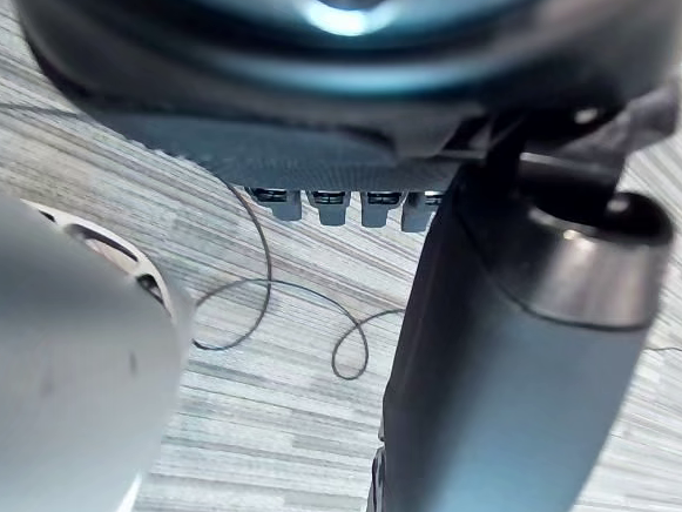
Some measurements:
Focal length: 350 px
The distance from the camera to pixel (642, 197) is 5 centimeters.
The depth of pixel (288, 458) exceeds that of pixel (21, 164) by 16 centimeters.
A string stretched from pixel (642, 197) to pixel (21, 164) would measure 67 centimeters.
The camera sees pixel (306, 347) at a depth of 67 centimeters.
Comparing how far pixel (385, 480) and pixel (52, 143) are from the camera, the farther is pixel (52, 143).
